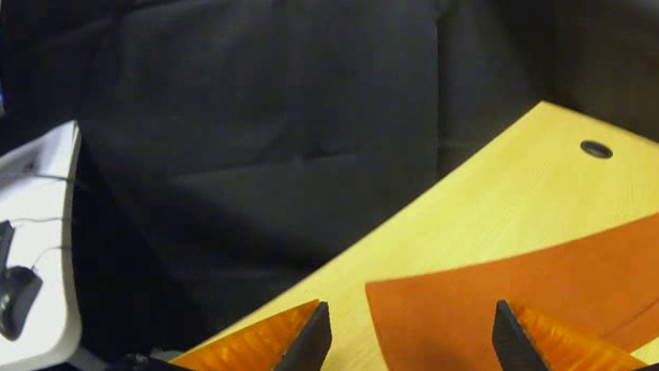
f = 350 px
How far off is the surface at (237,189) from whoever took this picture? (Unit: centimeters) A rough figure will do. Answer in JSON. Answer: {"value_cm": 65}
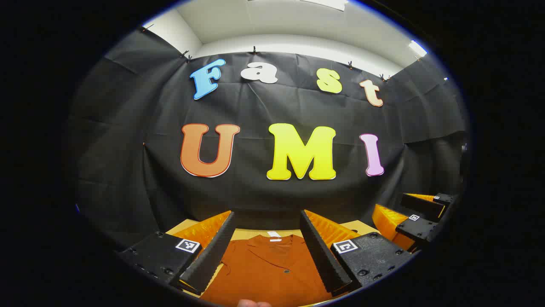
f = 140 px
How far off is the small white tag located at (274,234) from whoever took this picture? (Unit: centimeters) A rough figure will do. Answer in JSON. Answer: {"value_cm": 59}
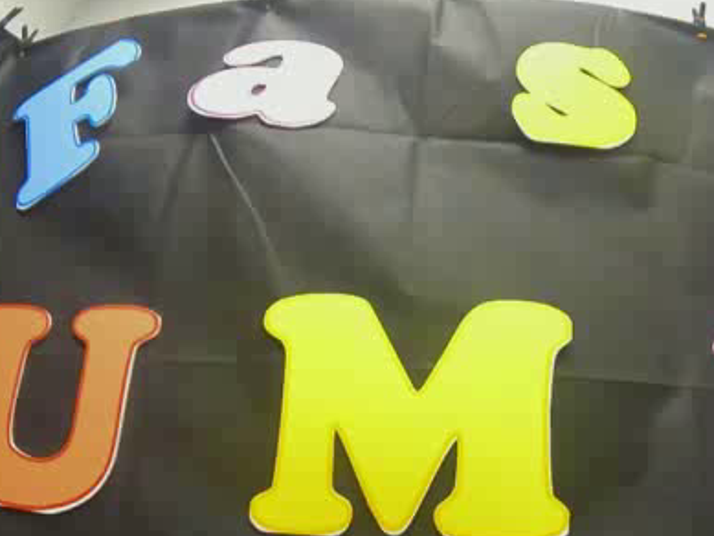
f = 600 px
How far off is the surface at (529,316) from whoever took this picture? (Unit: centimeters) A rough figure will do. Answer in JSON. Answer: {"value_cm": 68}
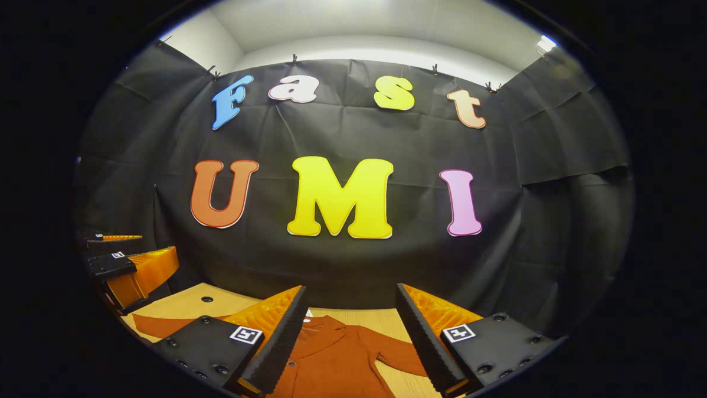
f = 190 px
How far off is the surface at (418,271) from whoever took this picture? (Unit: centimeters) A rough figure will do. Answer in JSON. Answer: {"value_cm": 63}
